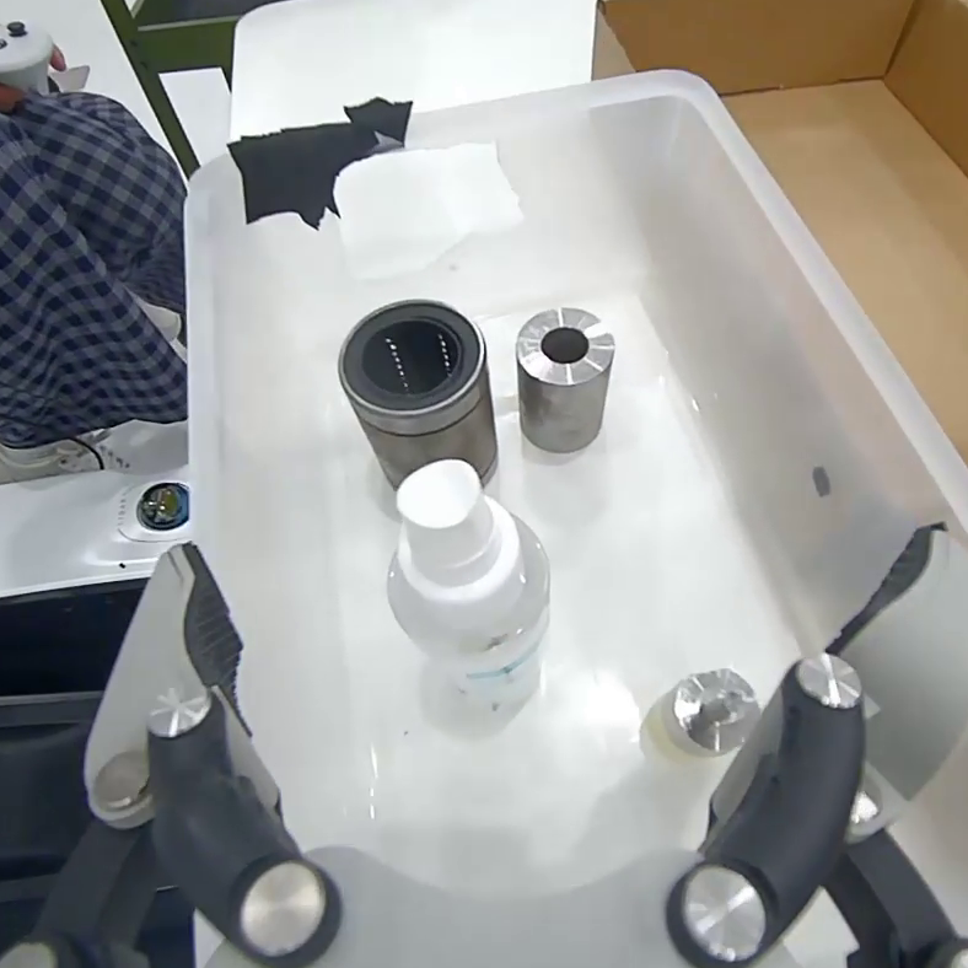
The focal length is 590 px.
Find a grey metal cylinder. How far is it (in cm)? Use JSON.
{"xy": [564, 348], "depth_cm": 23.1}
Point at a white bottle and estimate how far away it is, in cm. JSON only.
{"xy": [471, 573], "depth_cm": 12.4}
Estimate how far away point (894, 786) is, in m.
0.080
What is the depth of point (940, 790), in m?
0.163
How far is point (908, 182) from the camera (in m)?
0.327
